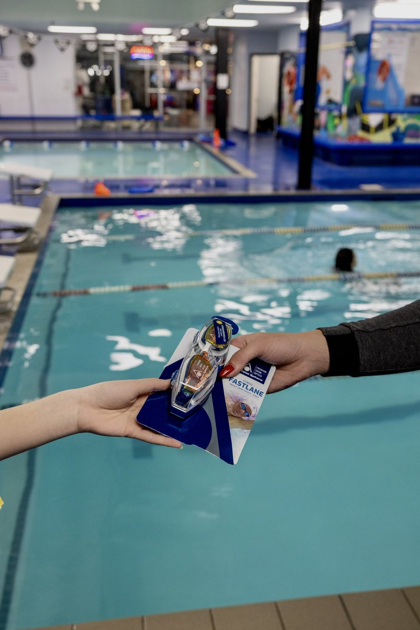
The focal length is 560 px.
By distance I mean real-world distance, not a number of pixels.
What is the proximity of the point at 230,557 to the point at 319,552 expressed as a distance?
38 centimetres

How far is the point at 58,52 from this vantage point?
18297 mm

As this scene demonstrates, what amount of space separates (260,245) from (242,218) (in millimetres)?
1463

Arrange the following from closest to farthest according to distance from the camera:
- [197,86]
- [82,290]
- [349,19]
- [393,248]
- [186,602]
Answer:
[186,602] → [82,290] → [393,248] → [349,19] → [197,86]

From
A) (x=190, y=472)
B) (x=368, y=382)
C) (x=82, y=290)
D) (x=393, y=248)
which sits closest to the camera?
(x=190, y=472)

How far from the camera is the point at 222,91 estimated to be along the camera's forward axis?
15766 mm

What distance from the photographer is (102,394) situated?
1379 millimetres

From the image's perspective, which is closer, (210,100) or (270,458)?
(270,458)

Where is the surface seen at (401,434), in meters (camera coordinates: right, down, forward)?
(1.10, 0.69, 3.23)

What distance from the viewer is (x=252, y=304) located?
4.95 m

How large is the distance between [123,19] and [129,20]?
9cm

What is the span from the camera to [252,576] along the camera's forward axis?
221 centimetres

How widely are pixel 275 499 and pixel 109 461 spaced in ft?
2.93

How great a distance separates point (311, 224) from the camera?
24.9 feet

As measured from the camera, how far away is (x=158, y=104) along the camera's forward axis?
19828 millimetres

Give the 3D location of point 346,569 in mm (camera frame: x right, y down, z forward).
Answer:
(551, 1026, 2258)

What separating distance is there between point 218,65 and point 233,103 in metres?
6.11

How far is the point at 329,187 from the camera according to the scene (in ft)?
31.8

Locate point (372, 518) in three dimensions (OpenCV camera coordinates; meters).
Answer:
(0.75, 0.93, 2.57)

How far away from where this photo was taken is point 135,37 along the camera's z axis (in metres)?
13.7

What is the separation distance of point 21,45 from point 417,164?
12883 mm

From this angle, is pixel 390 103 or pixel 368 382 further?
pixel 390 103

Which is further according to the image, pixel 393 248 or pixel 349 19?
pixel 349 19
